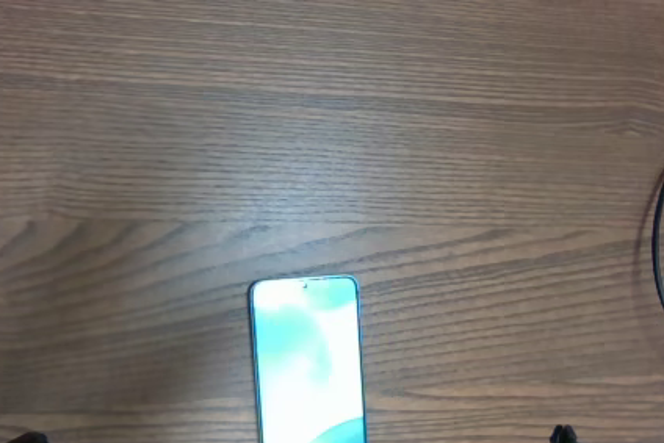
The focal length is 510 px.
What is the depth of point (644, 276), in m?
0.419
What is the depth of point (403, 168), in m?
0.369
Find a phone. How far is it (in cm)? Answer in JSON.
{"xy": [306, 307], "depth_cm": 34.8}
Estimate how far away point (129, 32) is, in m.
0.326
